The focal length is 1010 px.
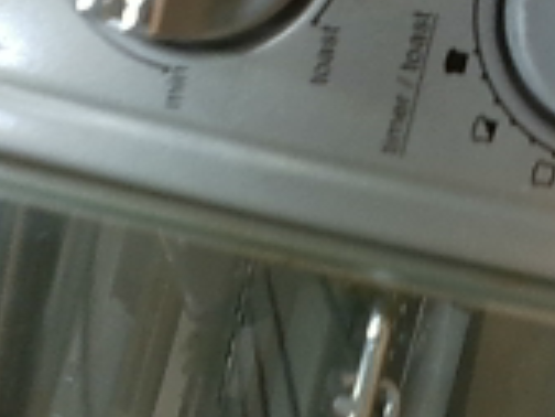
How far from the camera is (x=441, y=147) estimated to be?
141 millimetres

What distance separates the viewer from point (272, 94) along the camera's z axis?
0.142 m

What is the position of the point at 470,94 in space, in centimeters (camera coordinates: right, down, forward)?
(2.7, -1.6, 14.0)

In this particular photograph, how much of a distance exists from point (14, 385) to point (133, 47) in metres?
0.062

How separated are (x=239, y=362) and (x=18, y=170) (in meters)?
0.046

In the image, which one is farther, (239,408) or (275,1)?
(239,408)

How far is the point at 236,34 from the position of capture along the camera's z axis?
14.0cm

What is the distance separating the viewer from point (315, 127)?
14.2 centimetres

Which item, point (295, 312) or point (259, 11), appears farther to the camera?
point (295, 312)

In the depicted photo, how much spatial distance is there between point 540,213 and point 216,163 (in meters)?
0.047

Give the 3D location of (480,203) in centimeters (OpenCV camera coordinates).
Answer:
(2.9, -0.1, 14.3)

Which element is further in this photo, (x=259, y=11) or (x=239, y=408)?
(x=239, y=408)

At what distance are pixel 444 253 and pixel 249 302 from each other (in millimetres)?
33

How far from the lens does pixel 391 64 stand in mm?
140

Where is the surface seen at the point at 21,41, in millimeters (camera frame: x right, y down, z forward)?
(-36, -24, 146)

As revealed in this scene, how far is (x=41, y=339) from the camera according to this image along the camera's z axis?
166mm

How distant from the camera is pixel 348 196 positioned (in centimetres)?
14.4

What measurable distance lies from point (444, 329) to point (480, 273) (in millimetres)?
13

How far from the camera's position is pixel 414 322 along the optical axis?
0.156 meters

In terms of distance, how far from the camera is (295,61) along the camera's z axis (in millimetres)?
140
